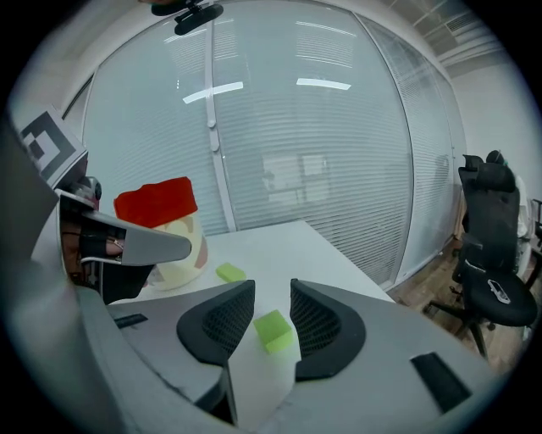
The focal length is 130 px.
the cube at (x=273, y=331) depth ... 9.8cm.
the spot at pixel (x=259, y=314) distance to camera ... 14.8cm.
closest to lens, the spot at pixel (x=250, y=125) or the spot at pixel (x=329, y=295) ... The spot at pixel (x=329, y=295).
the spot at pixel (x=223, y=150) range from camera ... 43.5cm.
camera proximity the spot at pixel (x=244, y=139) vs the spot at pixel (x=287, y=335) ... The spot at pixel (x=287, y=335).
